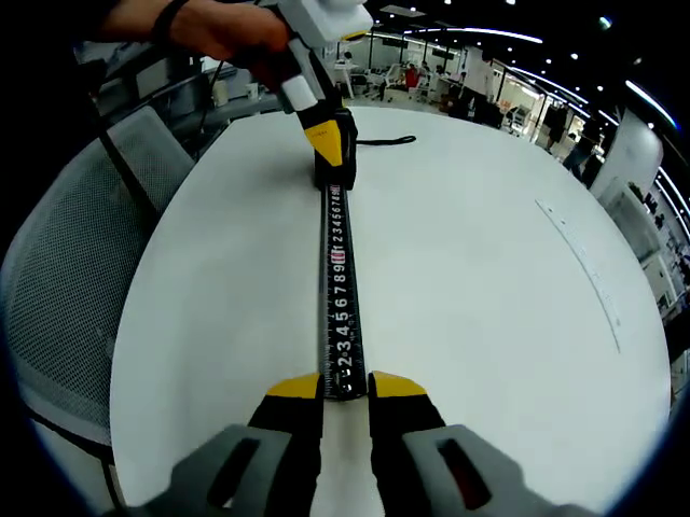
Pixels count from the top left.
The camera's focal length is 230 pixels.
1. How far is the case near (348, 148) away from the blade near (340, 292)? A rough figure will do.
0.15 m.
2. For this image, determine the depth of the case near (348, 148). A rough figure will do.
0.21 m.
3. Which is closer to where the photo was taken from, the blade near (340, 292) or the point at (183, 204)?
The blade near (340, 292).
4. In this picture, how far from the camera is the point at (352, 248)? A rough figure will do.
0.18 m.
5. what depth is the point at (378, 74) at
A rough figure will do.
3.36 m.
